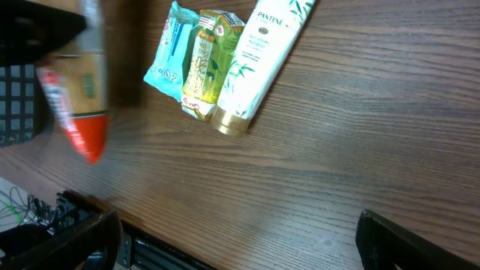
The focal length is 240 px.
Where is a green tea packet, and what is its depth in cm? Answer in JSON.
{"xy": [220, 25], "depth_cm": 29.7}
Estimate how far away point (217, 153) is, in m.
0.36
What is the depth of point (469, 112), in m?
0.23
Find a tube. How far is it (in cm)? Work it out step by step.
Position in the image: (277, 19)
Edges: (235, 49), (278, 71)
Size in pixels = sqrt((278 - 235)^2 + (71 - 49)^2) = 48 px
Actual size: about 5.9 cm
Depth = focal length * actual size / size in pixels = 240 * 5.9 / 48 = 29.5 cm
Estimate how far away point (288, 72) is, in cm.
30.6
